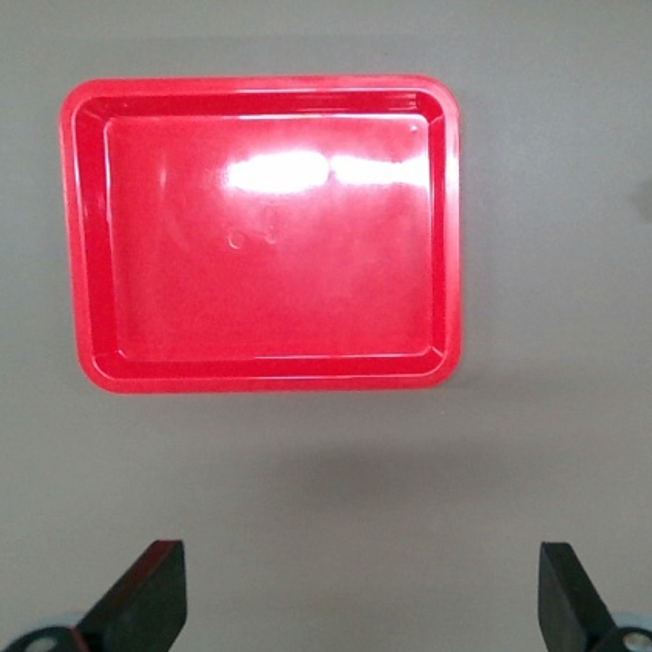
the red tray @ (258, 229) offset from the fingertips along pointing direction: 37.5 cm
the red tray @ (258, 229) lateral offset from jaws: 11.7 cm left
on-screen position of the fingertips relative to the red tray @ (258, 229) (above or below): below
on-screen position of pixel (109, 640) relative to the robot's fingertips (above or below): below
